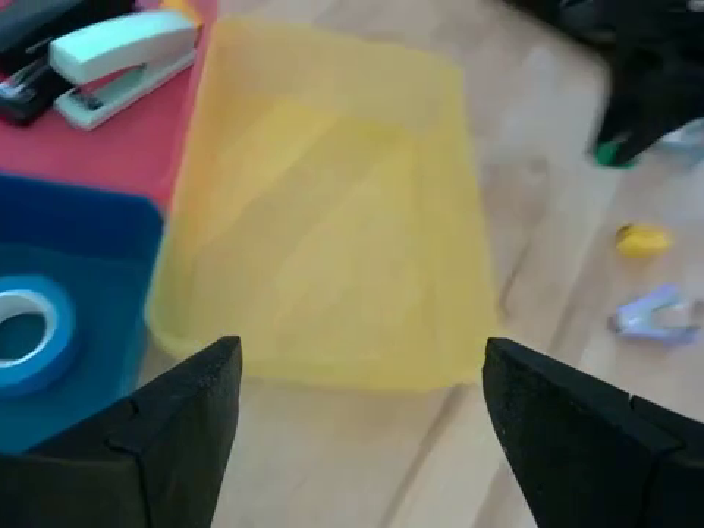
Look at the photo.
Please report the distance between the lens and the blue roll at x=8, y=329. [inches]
9.9in
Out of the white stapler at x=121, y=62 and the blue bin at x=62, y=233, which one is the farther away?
the white stapler
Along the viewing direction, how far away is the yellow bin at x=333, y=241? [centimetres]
34.6cm
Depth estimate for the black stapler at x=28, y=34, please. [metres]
0.294m
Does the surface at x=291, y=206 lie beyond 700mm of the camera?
no
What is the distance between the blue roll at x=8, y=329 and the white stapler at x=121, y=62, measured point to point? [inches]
7.6in
